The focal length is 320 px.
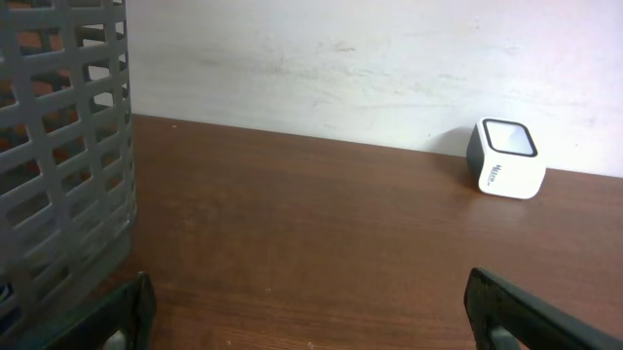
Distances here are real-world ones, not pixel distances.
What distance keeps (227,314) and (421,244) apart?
0.772 feet

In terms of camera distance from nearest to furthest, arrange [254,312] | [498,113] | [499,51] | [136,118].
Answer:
1. [254,312]
2. [499,51]
3. [498,113]
4. [136,118]

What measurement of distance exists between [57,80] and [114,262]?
6.73 inches

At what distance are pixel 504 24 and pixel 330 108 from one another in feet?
1.048

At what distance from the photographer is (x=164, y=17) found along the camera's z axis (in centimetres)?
57.7

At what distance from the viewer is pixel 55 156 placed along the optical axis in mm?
200

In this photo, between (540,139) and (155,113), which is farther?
(155,113)

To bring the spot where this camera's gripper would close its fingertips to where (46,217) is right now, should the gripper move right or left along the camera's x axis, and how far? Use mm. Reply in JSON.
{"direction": "left", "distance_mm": 167}

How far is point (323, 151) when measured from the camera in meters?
0.589

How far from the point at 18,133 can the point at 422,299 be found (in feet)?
1.113

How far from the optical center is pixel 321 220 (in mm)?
406

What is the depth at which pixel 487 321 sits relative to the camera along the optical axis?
8.3cm

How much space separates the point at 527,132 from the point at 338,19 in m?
0.369

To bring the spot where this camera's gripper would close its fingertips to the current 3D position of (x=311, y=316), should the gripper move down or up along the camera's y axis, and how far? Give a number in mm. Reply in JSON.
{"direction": "down", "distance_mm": 92}

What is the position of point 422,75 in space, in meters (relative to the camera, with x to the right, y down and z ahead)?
(0.198, -0.180, 0.563)

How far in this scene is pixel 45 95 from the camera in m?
0.178

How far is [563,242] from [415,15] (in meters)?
0.405

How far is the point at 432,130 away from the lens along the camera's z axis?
606 millimetres

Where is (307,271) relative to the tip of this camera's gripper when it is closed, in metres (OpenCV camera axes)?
(-0.004, 0.066, 0.233)

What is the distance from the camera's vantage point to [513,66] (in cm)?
53.7

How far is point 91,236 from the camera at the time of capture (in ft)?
0.799

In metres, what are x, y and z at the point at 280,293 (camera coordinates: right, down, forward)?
(-0.030, 0.112, 0.301)

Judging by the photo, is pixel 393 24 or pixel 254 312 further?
pixel 393 24

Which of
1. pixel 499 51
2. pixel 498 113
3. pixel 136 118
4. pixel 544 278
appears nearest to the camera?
pixel 544 278

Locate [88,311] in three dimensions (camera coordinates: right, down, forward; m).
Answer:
(-0.050, 0.030, 0.070)

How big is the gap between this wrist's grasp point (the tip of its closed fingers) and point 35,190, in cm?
18.8

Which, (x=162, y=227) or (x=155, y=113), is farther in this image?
(x=155, y=113)
